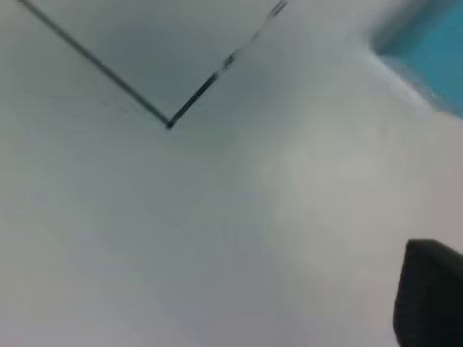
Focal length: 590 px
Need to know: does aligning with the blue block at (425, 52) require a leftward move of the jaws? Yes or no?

No.

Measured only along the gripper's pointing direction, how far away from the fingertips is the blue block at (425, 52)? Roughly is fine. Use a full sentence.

The blue block at (425, 52) lies ahead of the gripper tips, along the gripper axis, by 0.14 m.

